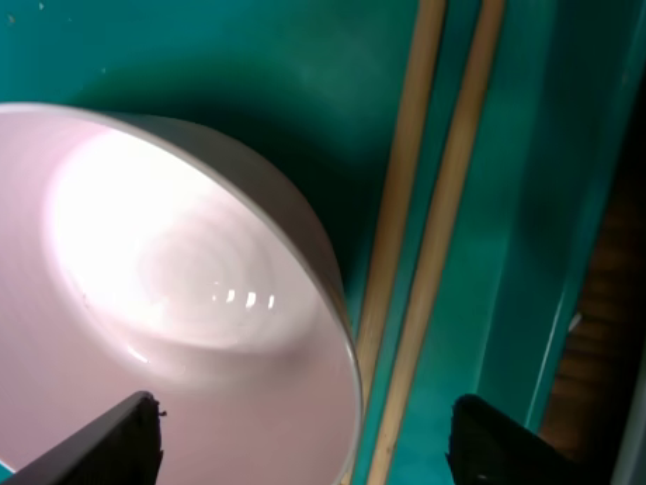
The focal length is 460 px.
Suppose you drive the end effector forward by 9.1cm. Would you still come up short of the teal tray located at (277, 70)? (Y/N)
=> N
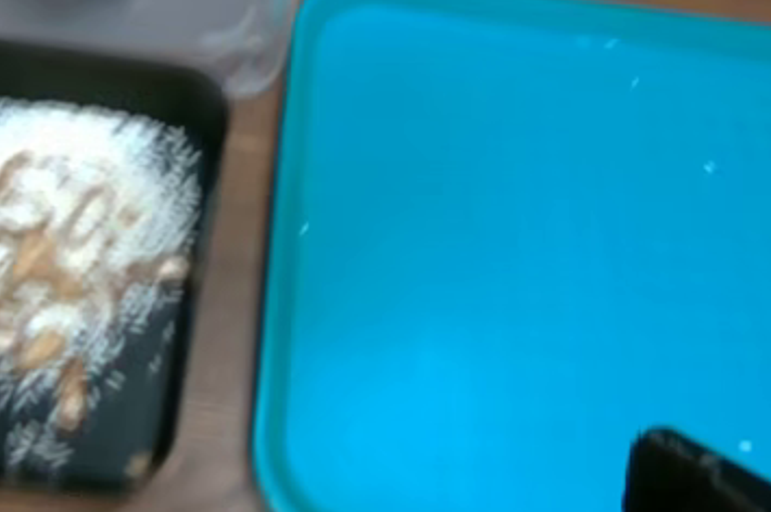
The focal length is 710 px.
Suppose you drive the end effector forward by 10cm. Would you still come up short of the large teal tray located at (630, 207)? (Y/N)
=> Y
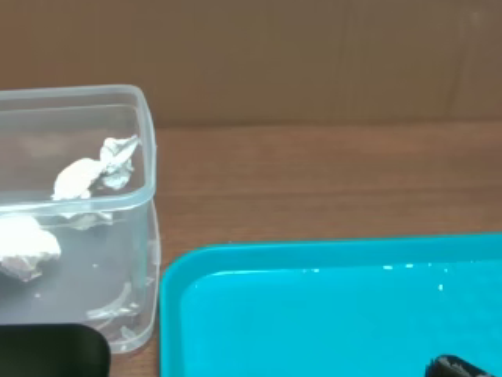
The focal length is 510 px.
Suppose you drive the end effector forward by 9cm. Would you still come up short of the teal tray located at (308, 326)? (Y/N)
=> Y
